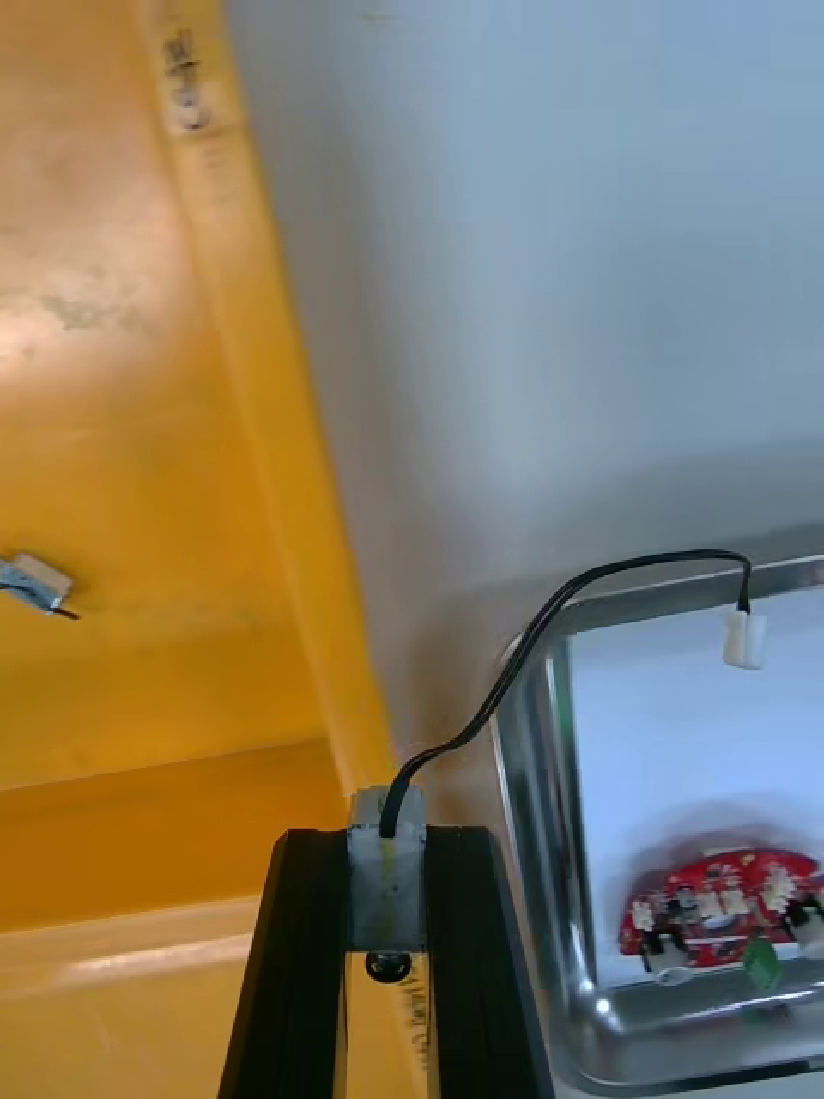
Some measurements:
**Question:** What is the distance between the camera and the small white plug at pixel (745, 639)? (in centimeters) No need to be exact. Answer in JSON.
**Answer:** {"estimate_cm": 25}

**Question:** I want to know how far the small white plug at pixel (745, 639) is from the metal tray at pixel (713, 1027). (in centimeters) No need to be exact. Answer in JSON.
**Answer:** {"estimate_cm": 20}

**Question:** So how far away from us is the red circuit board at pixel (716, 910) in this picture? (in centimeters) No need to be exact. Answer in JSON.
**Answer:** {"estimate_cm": 28}

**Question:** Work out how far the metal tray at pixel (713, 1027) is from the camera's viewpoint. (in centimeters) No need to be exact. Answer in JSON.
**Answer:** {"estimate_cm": 31}

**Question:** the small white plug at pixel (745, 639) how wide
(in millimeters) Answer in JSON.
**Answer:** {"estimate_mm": 15}

